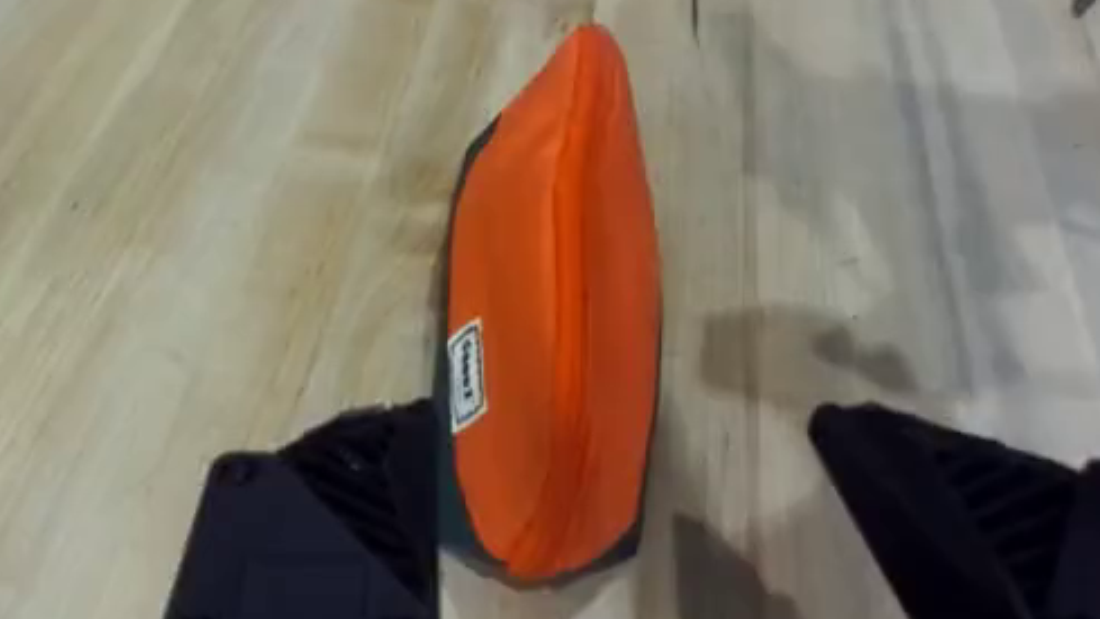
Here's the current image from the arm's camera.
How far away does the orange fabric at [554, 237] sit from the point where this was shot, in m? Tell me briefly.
0.254 meters or so.
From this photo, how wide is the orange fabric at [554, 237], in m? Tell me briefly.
Around 0.075 meters across.
